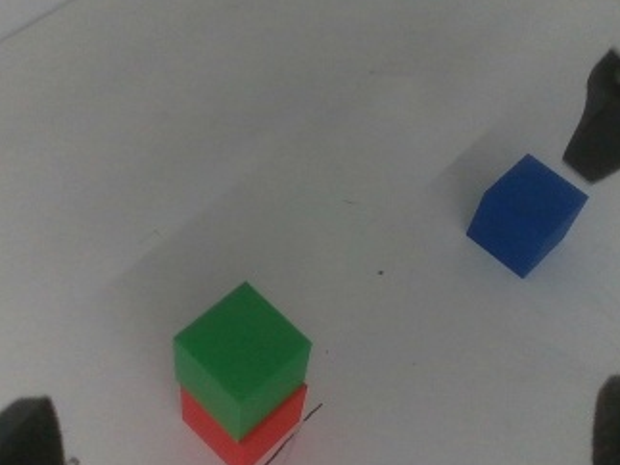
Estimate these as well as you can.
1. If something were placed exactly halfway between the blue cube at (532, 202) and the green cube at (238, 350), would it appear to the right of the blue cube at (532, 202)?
no
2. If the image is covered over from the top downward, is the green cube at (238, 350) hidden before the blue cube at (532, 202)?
no
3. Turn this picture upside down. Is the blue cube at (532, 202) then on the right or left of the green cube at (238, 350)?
left
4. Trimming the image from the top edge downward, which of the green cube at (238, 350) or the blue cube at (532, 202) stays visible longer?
the green cube
